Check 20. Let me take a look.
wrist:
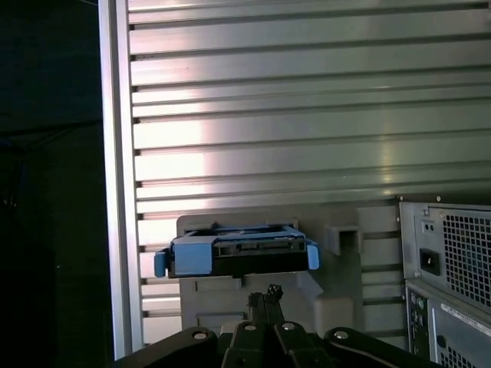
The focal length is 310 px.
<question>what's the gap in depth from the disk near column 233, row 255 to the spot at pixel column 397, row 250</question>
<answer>It's 0.149 m farther away.</answer>
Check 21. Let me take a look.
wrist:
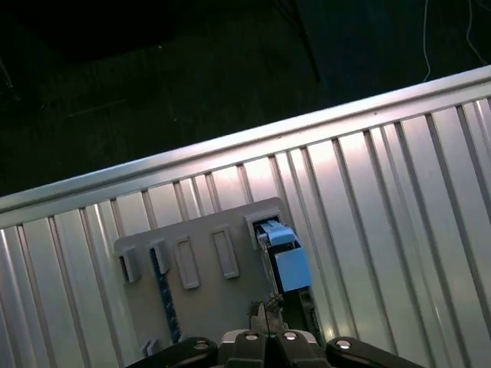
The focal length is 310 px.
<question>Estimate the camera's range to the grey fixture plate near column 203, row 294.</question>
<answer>Roughly 0.352 m.</answer>
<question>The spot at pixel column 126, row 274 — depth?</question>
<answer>I'd estimate 0.336 m.</answer>
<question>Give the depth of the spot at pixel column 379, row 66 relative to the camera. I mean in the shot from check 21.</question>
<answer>The camera is 1.191 m from the spot at pixel column 379, row 66.</answer>
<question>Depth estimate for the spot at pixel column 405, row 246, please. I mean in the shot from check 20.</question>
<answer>Roughly 0.355 m.</answer>
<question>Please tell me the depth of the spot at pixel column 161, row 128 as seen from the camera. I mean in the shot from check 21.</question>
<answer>Estimated at 1.166 m.</answer>
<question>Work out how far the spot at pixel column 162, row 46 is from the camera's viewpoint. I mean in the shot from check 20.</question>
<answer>It's about 0.378 m away.</answer>
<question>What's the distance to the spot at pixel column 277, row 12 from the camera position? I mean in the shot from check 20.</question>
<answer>Maybe 0.374 m.</answer>
